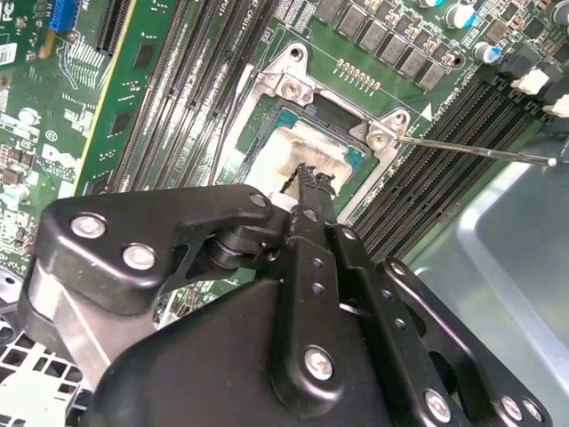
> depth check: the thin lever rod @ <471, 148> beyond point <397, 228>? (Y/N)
N.
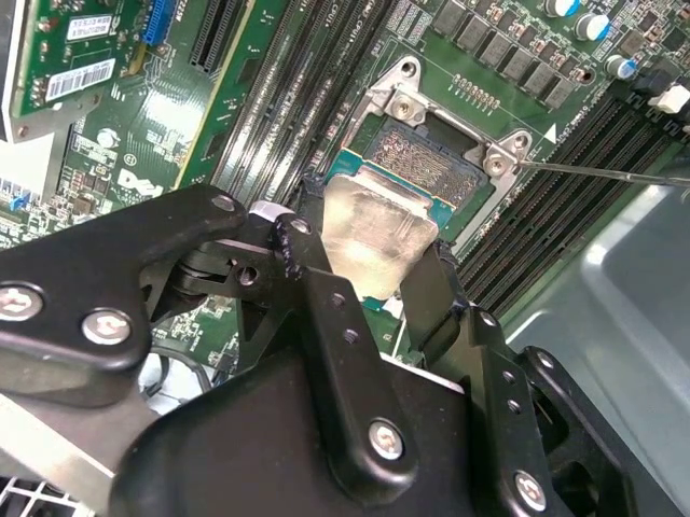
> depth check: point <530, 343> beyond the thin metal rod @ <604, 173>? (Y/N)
Y.
